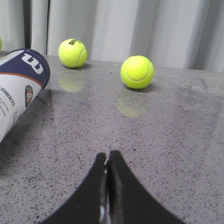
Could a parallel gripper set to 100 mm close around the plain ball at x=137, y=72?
yes
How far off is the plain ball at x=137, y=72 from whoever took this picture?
435 mm
